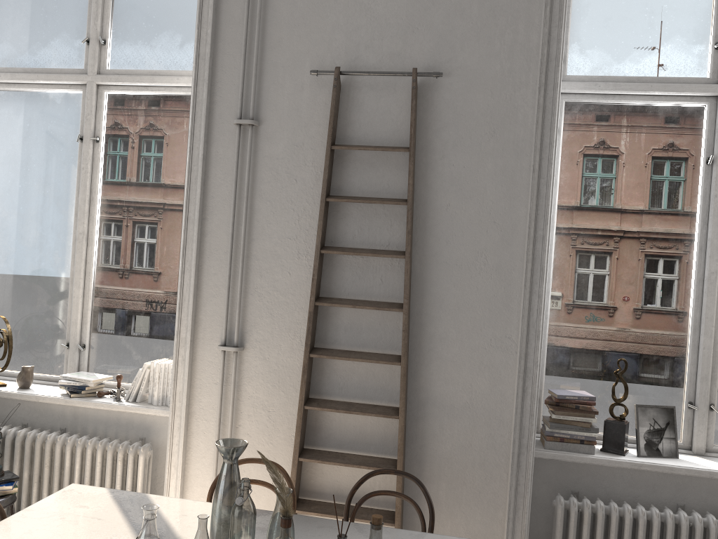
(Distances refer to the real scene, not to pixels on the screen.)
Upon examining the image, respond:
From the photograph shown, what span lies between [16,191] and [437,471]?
3.14 metres

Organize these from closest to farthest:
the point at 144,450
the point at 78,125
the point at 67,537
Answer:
the point at 67,537
the point at 144,450
the point at 78,125

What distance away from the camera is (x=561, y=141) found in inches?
135

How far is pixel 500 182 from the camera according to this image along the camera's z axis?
9.84ft

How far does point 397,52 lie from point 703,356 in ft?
7.35

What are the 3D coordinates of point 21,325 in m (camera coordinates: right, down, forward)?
(-2.17, 0.32, 4.00)

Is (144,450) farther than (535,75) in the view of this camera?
Yes

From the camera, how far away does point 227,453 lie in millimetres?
2152

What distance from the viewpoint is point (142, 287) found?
3858 millimetres

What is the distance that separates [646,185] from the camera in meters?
3.37

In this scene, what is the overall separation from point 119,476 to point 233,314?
114cm

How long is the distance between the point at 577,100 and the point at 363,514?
96.9 inches

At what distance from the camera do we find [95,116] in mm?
3886

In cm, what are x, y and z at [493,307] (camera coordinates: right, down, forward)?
(65, 16, 300)

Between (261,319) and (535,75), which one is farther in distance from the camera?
(261,319)

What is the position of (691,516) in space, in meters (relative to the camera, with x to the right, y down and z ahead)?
(1.60, 1.16, 2.99)

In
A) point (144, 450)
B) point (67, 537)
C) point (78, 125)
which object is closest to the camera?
point (67, 537)

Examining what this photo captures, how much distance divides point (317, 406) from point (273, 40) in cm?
187

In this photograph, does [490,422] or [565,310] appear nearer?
[490,422]

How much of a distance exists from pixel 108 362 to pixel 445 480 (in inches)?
87.2

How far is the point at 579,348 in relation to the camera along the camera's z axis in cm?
342

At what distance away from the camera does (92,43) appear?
12.7 feet

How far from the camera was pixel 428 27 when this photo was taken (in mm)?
3062
